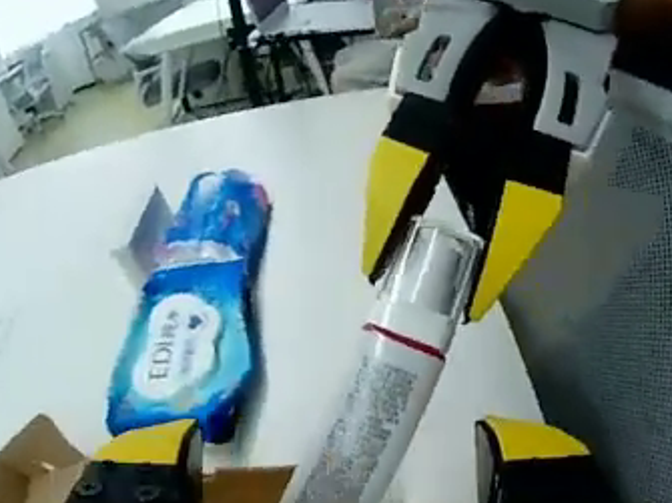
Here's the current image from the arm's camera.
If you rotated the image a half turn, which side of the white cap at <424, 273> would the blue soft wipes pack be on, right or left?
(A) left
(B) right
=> (B) right
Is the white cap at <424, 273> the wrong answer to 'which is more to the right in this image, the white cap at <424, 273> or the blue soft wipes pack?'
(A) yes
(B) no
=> (B) no
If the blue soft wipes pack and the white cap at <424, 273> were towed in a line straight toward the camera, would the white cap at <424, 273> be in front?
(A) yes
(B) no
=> (A) yes
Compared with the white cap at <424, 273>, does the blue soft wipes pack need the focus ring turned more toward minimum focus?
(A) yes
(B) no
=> (B) no
